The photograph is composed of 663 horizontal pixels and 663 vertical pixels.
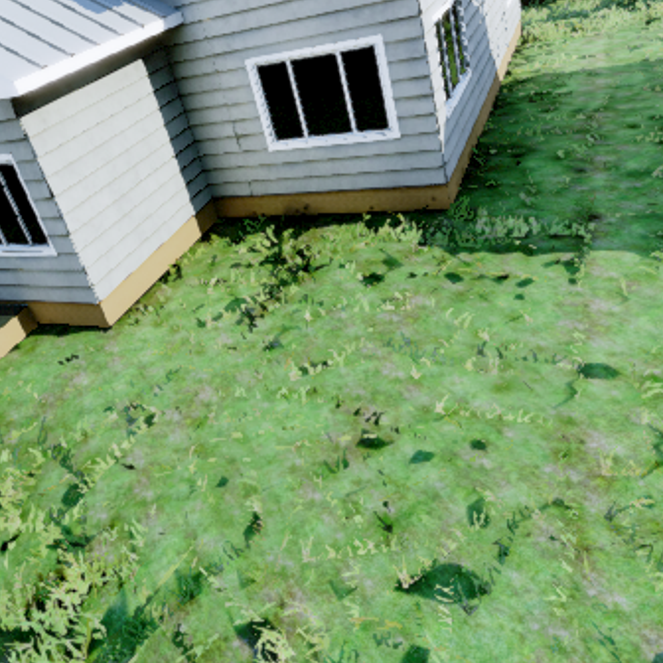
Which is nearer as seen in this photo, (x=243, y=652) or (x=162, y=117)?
(x=243, y=652)

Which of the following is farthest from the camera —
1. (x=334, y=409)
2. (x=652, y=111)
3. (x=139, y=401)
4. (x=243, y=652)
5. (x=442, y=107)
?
(x=652, y=111)

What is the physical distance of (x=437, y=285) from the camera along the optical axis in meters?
7.43

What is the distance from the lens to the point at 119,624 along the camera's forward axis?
16.2ft

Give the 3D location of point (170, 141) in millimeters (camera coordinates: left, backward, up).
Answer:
(2402, -8876, 2837)

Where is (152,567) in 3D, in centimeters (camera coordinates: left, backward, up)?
(142, -518, -178)

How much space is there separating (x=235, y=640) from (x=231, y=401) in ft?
7.67

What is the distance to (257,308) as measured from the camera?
781 cm

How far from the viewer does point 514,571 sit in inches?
181

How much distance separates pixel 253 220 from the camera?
32.6 feet

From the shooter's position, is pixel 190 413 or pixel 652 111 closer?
pixel 190 413

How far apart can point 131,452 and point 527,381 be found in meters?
3.72

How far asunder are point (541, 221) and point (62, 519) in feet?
20.3

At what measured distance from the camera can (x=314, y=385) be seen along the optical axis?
645 centimetres

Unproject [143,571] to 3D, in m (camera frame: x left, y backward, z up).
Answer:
(1.49, -5.18, -1.81)

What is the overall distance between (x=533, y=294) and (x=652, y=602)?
10.8 ft

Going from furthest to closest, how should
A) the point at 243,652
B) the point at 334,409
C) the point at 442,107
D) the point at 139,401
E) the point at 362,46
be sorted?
the point at 442,107
the point at 362,46
the point at 139,401
the point at 334,409
the point at 243,652

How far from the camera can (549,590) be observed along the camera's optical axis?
4461 millimetres

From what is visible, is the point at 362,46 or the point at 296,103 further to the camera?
the point at 296,103

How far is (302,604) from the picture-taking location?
15.2ft

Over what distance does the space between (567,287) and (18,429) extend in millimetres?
6096

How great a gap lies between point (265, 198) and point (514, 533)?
6.37 metres

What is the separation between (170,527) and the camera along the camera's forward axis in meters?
5.41
